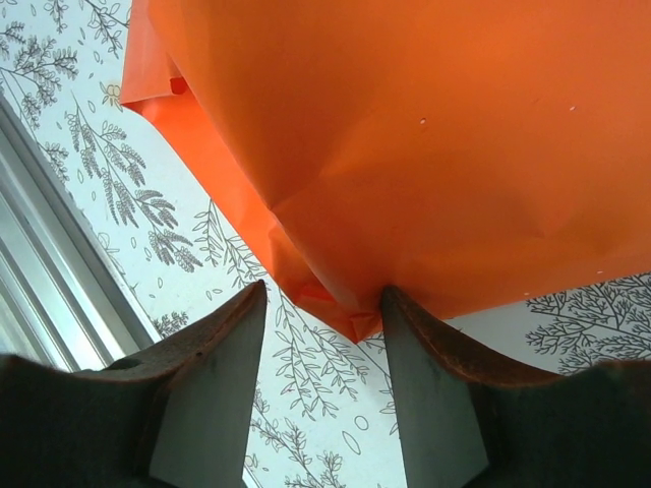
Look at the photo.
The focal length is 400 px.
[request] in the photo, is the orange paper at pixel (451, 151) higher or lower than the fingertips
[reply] In the photo, the orange paper at pixel (451, 151) appears higher than the fingertips.
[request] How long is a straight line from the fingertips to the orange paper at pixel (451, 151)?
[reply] 2.8 inches in a straight line.
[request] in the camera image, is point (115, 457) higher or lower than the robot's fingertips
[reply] In the camera image, point (115, 457) appears lower than the robot's fingertips.
